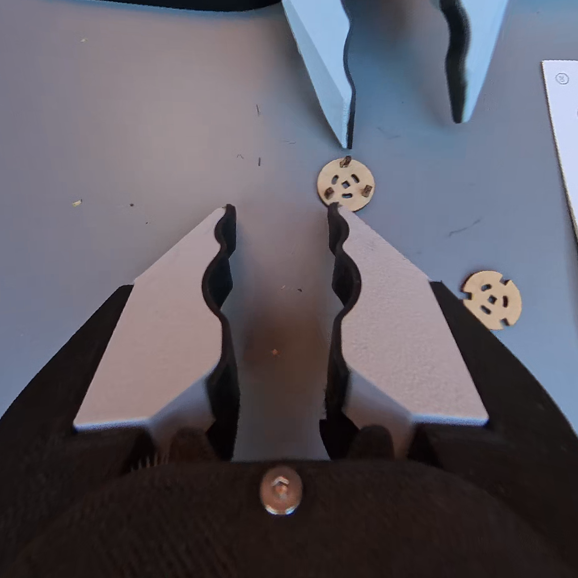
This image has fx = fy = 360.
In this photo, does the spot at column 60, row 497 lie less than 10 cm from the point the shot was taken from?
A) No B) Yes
B) Yes
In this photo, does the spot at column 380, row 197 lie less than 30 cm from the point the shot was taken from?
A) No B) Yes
B) Yes
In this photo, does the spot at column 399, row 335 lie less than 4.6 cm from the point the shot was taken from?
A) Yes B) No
B) No
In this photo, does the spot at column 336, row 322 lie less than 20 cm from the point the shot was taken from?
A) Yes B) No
A) Yes
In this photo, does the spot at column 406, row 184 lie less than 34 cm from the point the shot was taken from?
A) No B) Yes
B) Yes
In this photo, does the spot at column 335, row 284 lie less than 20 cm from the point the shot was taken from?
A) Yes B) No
A) Yes
